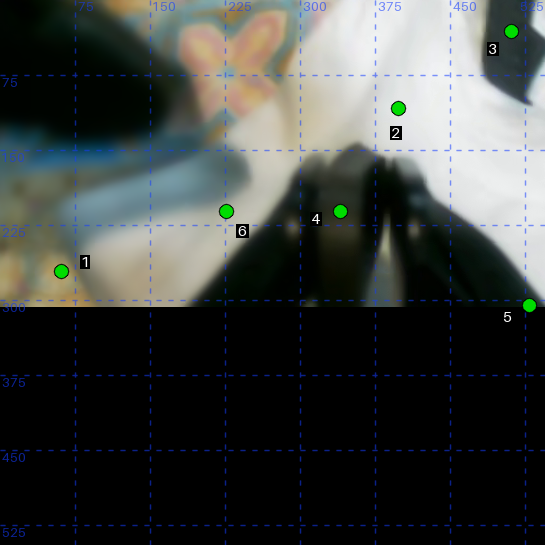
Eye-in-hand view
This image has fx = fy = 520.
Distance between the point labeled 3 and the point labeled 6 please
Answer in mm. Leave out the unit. 157
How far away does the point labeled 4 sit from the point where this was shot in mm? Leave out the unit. 92
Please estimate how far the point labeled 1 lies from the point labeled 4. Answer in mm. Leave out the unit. 240
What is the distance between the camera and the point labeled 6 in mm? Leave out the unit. 251
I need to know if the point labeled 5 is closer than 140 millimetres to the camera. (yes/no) Yes.
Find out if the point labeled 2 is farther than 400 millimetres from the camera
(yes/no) No.
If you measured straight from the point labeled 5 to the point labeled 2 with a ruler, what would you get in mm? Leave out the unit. 172
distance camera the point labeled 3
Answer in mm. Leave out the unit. 231
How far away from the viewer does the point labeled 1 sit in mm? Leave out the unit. 292
